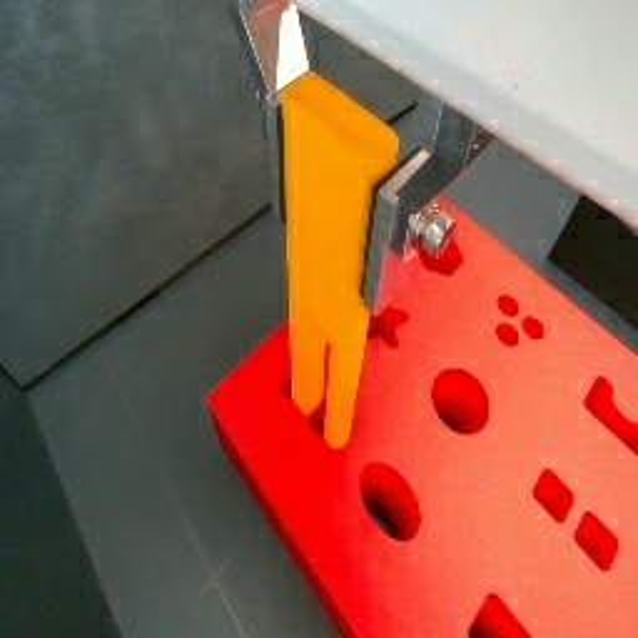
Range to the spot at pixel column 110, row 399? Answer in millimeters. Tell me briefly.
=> 296 millimeters, roughly.
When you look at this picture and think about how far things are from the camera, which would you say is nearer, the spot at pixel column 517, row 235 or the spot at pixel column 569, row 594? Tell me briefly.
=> The spot at pixel column 569, row 594 is nearer.
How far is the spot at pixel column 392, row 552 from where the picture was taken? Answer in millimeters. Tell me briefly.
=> 204 millimeters, roughly.
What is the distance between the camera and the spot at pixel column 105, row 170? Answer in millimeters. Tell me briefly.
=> It's about 311 millimeters away.
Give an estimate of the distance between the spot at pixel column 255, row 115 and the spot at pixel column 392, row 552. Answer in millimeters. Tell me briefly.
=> My estimate is 309 millimeters.
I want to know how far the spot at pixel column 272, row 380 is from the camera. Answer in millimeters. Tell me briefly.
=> Somewhere near 249 millimeters.
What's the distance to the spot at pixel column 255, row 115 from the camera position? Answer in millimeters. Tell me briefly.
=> It's about 374 millimeters away.
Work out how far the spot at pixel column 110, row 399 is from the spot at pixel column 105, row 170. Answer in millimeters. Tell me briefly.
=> I'd say 137 millimeters.
